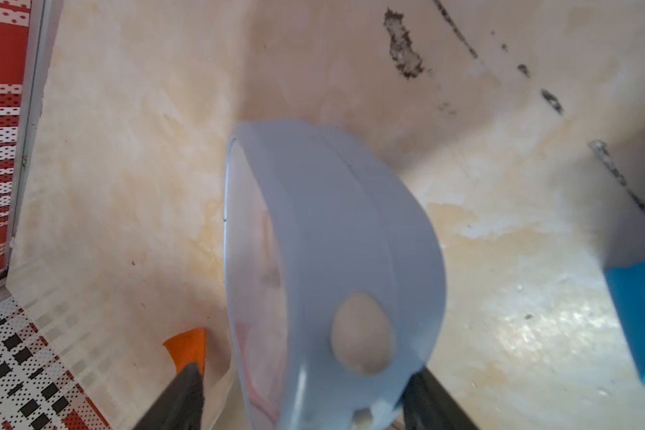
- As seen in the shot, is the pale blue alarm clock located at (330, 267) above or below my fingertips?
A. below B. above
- B
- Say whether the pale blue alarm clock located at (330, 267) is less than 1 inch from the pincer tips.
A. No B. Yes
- A
